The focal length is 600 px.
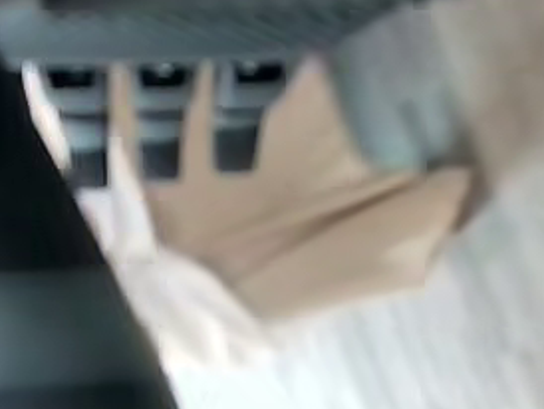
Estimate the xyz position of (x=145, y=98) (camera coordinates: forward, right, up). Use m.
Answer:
(0.149, -0.032, 0.027)

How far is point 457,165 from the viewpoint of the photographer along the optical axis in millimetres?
1025

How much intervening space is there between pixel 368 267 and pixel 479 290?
0.247 metres

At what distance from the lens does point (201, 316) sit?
0.839m

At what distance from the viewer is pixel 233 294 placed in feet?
2.777

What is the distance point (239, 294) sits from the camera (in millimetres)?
850

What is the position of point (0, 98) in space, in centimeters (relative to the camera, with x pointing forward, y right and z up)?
(6.4, -3.1, 1.2)

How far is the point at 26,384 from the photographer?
0.218ft

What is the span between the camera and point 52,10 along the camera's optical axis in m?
0.066

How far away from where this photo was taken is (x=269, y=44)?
0.090m

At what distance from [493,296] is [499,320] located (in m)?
0.038

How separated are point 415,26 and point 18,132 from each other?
1.033m

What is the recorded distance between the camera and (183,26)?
0.081 m

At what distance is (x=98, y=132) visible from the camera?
0.524 ft

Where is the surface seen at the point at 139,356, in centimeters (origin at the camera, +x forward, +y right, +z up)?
(8.2, -1.8, -2.1)
